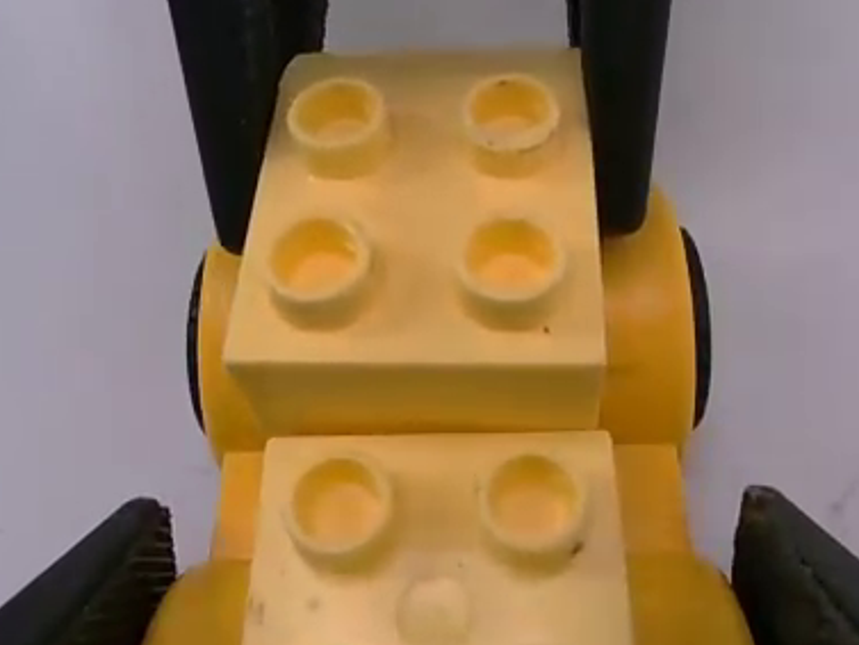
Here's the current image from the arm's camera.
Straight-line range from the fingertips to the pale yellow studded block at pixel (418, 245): 3.6 cm.
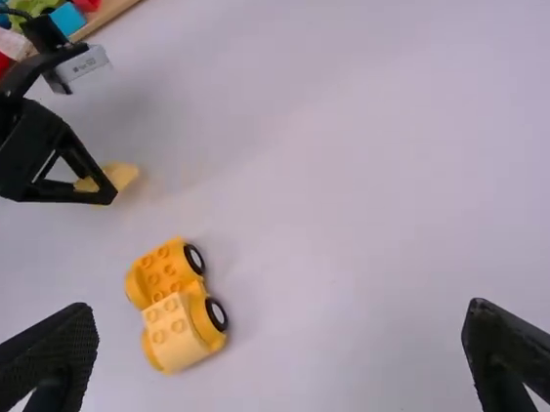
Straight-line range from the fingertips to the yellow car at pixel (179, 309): 20.0 cm.
